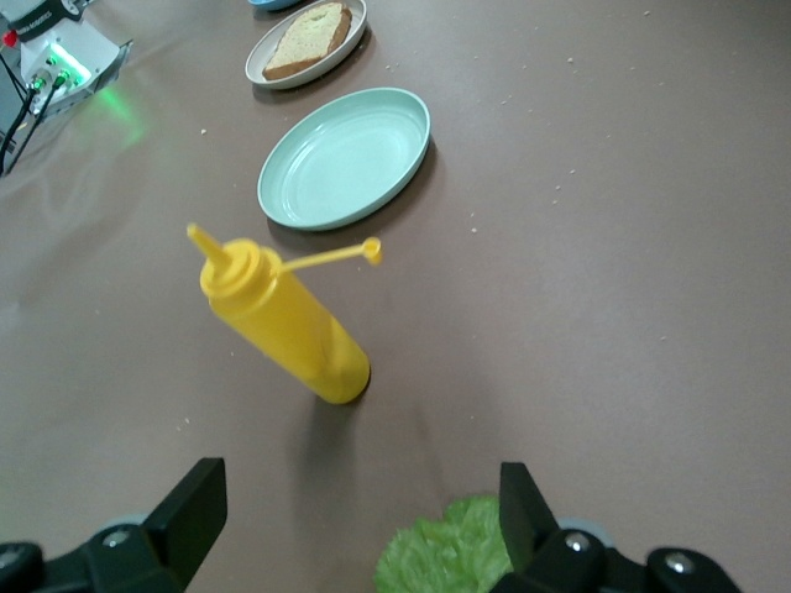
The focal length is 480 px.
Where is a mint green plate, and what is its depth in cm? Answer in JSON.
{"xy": [341, 163], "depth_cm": 51.5}
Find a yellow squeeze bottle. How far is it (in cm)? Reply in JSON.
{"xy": [253, 290], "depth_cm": 24.4}
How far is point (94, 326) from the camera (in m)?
0.537
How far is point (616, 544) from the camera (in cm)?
25.0
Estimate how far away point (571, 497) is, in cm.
26.9
